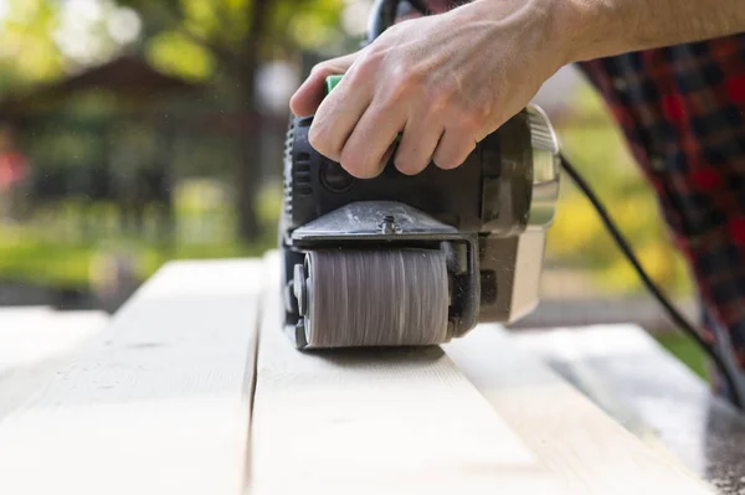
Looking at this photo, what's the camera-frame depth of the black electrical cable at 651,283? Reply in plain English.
Roughly 71.5 cm.
